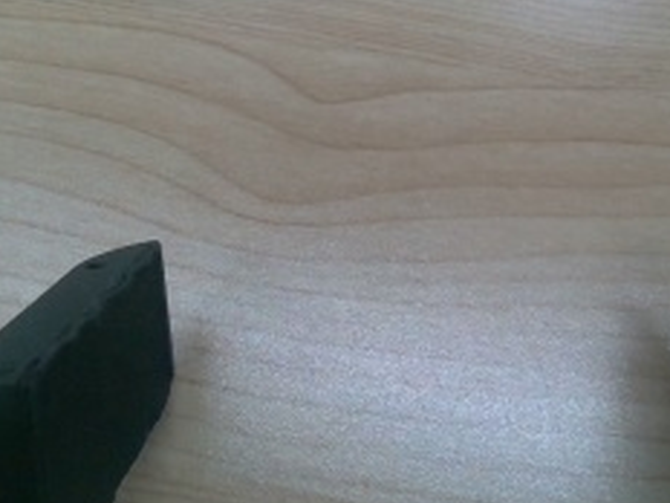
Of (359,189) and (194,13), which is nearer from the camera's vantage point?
(359,189)

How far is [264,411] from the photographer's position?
10.0 cm

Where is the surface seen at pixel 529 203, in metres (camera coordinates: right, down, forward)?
(0.036, -0.009, 0.115)

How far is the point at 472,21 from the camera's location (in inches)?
5.35

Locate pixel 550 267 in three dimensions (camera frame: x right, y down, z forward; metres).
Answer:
(0.038, 0.003, 0.109)

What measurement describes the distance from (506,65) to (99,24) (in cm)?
9.0

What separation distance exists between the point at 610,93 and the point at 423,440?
0.080 m

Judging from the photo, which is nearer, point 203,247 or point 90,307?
point 90,307

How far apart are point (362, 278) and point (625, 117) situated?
6.4 cm

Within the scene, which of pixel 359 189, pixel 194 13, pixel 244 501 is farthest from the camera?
pixel 194 13

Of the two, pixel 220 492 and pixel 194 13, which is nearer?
pixel 220 492

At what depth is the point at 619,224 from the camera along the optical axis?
0.366 feet

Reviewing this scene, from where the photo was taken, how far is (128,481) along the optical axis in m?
0.096

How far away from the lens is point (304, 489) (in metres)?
0.094

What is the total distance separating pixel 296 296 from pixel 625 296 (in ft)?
0.186

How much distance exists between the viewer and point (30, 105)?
131mm

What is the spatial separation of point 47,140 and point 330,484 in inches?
3.38

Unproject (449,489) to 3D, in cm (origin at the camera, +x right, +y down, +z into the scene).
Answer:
(1.7, 3.5, 9.3)

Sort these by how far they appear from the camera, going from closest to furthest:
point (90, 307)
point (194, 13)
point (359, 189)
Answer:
point (90, 307) → point (359, 189) → point (194, 13)

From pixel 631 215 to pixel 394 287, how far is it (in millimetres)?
46

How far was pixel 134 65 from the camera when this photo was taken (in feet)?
0.441

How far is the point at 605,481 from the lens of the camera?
0.303ft

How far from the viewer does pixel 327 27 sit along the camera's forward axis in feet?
0.449
